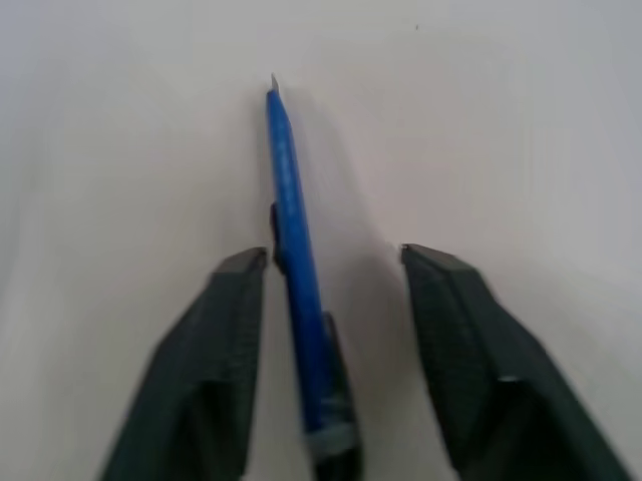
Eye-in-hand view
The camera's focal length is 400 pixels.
What's the range from the camera to the blue cutter located at (294, 242)?
=> It's about 0.100 meters away.
Along the viewing direction, how far away is the spot at (477, 272)?
=> Its depth is about 0.078 meters.
What distance separates the spot at (277, 201) from the camera?
=> Close to 0.109 meters.
Tell me whether the spot at (409, 261) is closer to the camera than the spot at (230, 136).
=> yep
distance from the spot at (389, 231) to the blue cutter located at (294, 242)?
=> About 0.027 meters apart.
For this image, determine the depth of the spot at (592, 374).
=> Depth: 0.091 meters.
depth from camera for the spot at (389, 231)
=> I'd estimate 0.109 meters.
distance camera the spot at (387, 290)
=> The camera is 0.101 meters from the spot at (387, 290).
